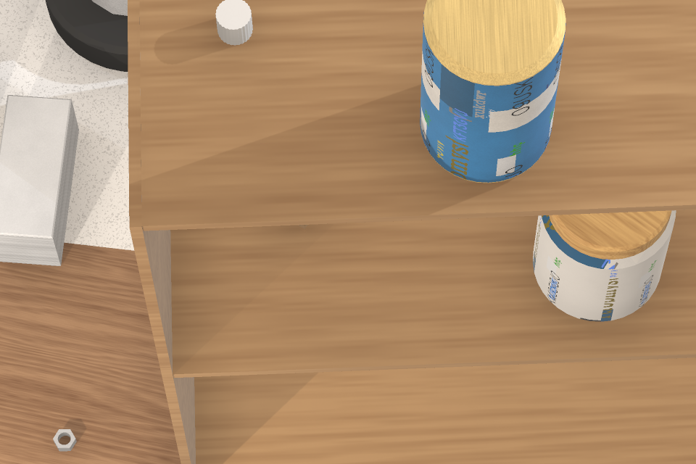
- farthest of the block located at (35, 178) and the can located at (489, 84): The block
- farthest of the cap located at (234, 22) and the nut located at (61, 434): The nut
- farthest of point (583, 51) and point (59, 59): Point (59, 59)
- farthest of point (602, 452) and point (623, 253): Point (602, 452)
